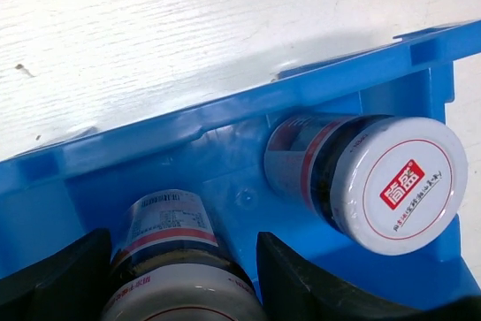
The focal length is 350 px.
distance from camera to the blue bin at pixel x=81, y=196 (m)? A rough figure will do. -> 0.22 meters
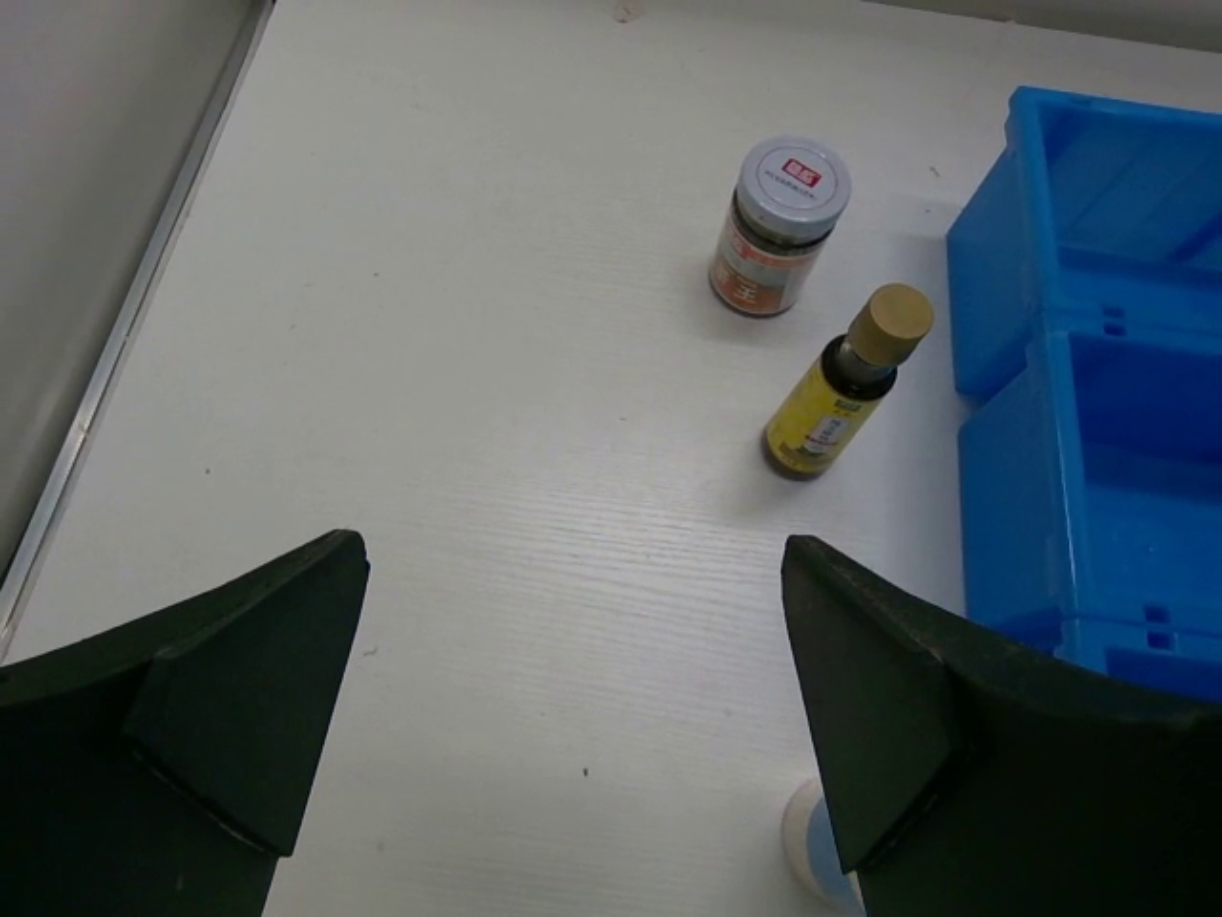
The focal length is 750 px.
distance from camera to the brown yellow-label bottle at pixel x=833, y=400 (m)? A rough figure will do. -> 0.36 meters
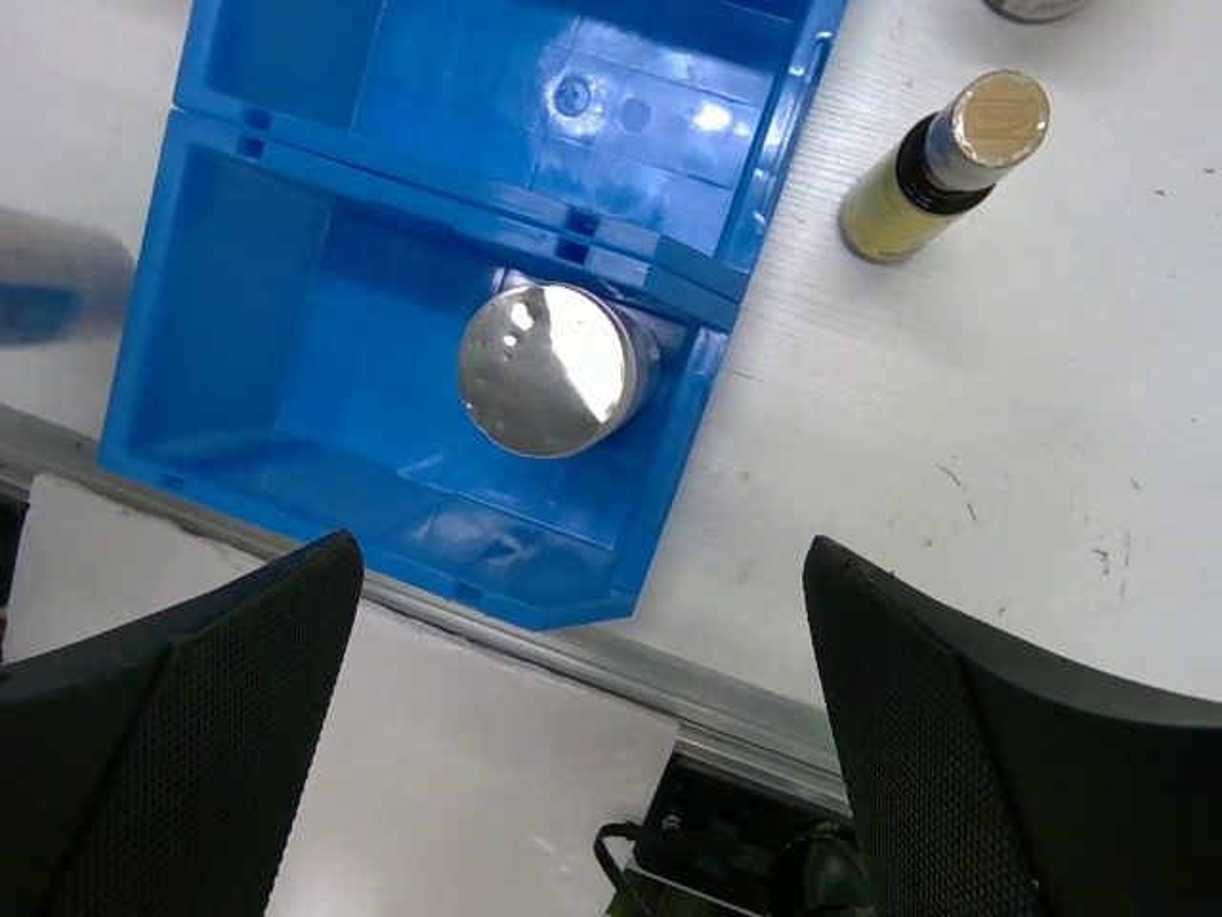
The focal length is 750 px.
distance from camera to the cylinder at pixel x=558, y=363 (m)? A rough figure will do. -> 0.24 meters
